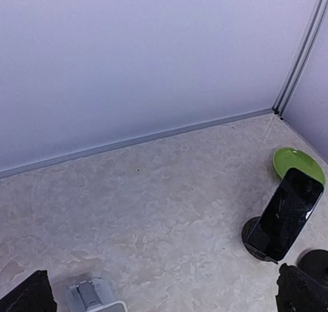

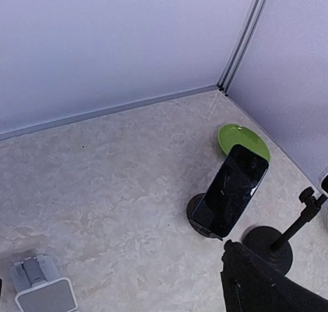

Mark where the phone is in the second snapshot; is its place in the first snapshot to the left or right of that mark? right
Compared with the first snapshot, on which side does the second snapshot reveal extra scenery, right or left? right
